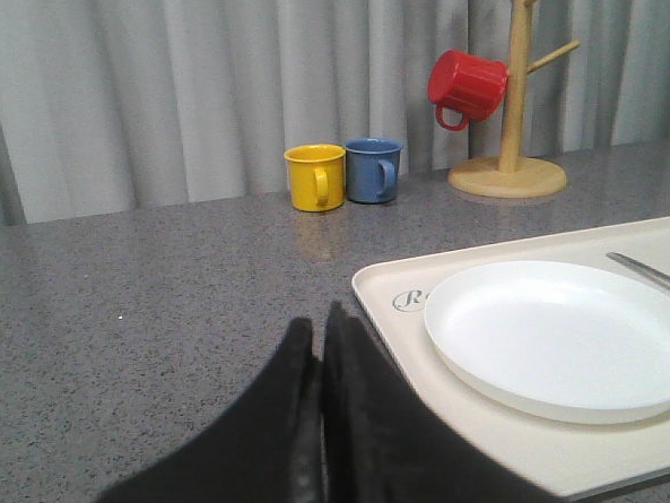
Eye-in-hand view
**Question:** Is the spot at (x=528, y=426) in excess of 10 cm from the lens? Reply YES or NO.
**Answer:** YES.

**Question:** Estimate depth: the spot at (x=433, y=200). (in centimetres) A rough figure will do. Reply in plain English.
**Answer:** Roughly 71 cm from the viewpoint.

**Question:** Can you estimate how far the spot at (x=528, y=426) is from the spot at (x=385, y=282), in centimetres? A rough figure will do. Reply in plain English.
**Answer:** 20 cm

